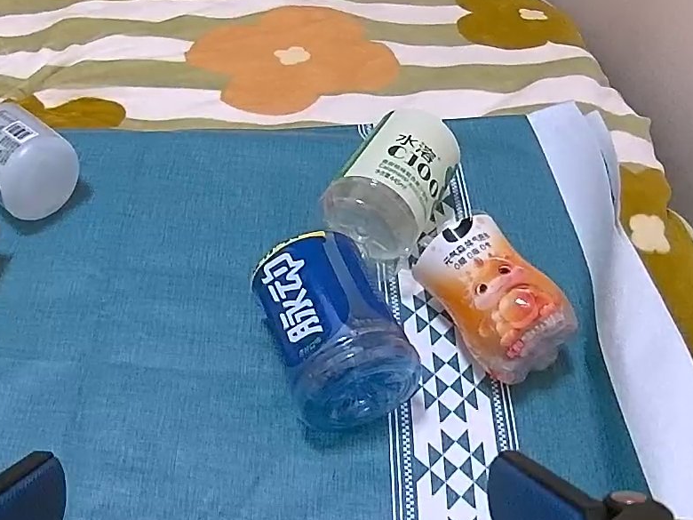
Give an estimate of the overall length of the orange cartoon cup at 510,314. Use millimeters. About 93mm
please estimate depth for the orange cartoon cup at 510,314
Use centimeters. About 31.8cm
